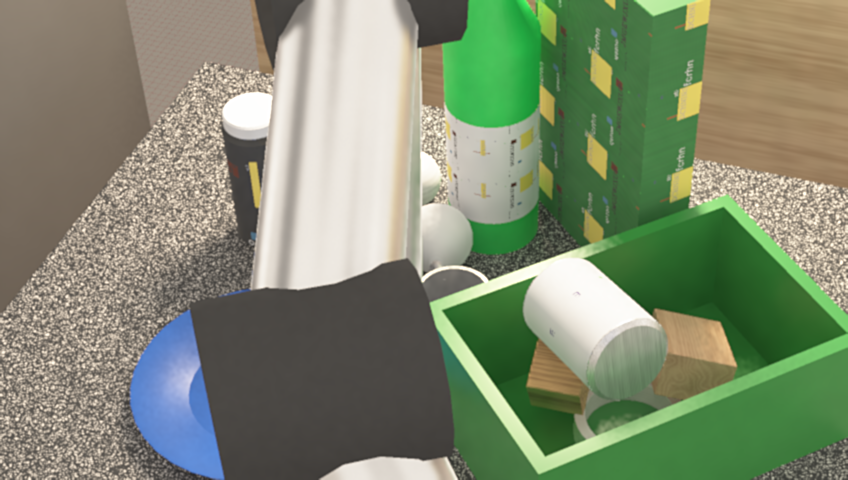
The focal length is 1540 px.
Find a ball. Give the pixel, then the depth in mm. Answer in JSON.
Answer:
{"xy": [444, 236], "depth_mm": 1430}

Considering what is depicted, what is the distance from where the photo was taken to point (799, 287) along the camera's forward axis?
1277 millimetres

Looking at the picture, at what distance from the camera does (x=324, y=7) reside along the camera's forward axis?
0.68 meters

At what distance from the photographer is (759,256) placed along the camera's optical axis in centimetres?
132.1

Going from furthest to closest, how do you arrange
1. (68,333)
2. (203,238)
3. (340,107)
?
1. (203,238)
2. (68,333)
3. (340,107)

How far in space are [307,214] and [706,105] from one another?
115.2 centimetres

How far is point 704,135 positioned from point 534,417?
1.771 ft

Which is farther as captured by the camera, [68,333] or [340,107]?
[68,333]

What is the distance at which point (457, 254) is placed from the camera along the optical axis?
1439 mm

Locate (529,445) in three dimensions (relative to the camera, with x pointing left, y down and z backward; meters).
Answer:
(-0.079, 0.154, -1.157)

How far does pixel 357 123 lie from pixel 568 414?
72.5 centimetres

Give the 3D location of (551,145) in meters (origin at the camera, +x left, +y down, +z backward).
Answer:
(-0.122, -0.091, -1.477)

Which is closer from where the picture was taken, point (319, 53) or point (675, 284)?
point (319, 53)

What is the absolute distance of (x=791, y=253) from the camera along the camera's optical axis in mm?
1477

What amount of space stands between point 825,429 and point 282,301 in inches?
31.23

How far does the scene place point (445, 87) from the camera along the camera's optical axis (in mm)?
1400

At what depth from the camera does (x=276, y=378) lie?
583 millimetres

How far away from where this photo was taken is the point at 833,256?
57.96 inches
